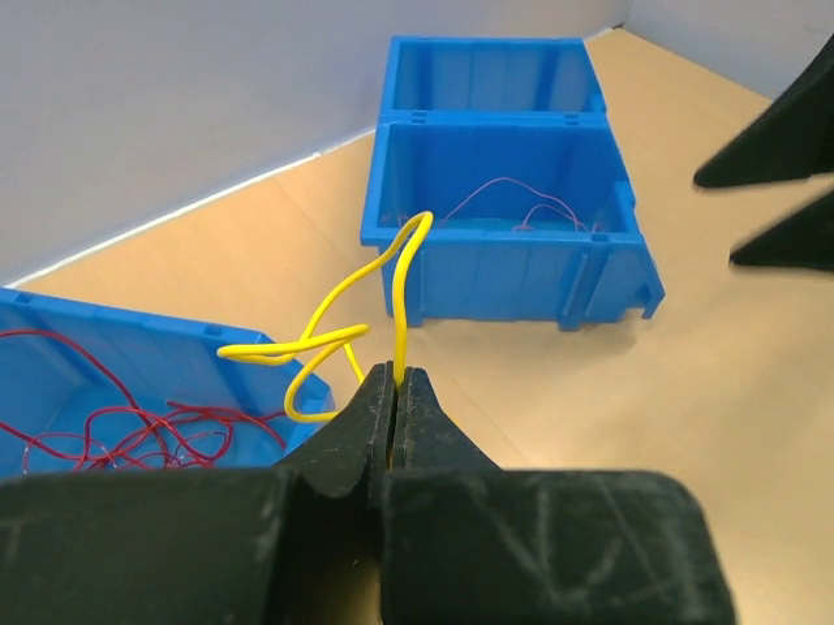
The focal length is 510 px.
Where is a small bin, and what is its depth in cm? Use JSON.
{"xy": [499, 259], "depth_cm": 38.2}
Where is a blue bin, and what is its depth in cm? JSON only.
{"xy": [445, 74], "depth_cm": 55.7}
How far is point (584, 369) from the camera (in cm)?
42.6
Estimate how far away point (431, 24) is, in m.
0.587
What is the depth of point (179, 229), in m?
0.527
